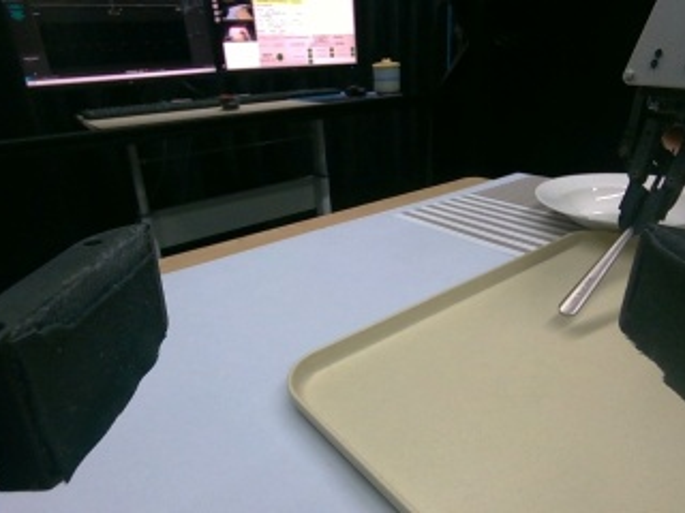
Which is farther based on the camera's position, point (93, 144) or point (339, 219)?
point (93, 144)

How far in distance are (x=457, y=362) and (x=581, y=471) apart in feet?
0.336

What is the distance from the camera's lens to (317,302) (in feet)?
1.337

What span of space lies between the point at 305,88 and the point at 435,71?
726mm

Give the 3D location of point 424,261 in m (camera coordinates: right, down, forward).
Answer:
(0.085, 0.005, 0.473)

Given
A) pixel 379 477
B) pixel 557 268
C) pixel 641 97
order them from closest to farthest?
1. pixel 379 477
2. pixel 641 97
3. pixel 557 268

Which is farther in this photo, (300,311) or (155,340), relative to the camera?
(300,311)

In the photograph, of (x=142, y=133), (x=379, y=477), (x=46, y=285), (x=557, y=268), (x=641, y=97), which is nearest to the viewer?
(x=46, y=285)

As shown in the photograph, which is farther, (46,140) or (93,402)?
(46,140)

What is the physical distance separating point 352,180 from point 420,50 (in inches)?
27.98

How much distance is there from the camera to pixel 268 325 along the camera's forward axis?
37.5cm

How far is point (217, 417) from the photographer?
27.9 centimetres

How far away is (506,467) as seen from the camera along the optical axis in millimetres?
227

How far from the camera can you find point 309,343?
349 mm

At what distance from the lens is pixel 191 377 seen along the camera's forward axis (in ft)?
1.043

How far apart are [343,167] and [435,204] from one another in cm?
160.5

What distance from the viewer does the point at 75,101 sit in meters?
1.514

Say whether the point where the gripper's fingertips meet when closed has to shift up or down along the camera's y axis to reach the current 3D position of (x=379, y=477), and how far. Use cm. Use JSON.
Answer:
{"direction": "down", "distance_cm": 10.1}

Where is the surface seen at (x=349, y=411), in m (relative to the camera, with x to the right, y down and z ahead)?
(0.005, 0.091, 0.273)

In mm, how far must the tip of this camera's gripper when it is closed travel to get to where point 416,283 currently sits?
321

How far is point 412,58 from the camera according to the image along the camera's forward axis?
87.28 inches

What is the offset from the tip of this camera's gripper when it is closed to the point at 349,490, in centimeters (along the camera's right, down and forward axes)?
(-1.0, 11.1, 11.3)

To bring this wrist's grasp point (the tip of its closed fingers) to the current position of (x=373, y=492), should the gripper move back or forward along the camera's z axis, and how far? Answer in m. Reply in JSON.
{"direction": "forward", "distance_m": 0.111}

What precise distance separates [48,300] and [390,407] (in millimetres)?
235

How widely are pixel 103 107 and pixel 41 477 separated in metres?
1.749

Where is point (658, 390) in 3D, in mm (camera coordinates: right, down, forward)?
(187, 79, 267)

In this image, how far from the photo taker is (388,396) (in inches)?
11.14
